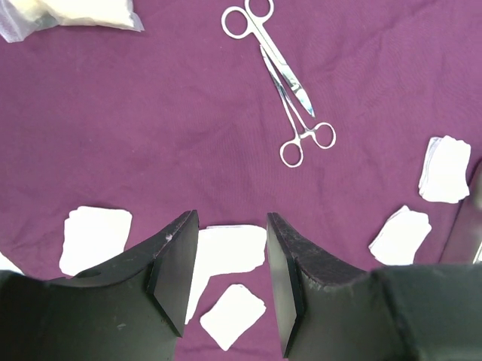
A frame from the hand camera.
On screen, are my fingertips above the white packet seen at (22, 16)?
No.
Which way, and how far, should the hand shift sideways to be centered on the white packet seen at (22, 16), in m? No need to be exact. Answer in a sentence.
Compared with the fingertips, the white packet seen at (22, 16) sits off to the side by 0.17 m to the left.
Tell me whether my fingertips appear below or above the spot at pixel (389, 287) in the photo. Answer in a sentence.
In the photo, the fingertips are above the spot at pixel (389, 287).
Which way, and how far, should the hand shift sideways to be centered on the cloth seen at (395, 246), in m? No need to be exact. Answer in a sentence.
Compared with the fingertips, the cloth seen at (395, 246) sits off to the side by 0.19 m to the right.
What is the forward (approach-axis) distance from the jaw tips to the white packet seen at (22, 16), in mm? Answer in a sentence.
Along the gripper's pointing direction, the white packet seen at (22, 16) lies ahead of the fingertips by 165 mm.
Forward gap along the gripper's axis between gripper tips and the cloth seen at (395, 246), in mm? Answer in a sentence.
The fingertips would come level with the cloth seen at (395, 246) after a forward move of 78 mm.
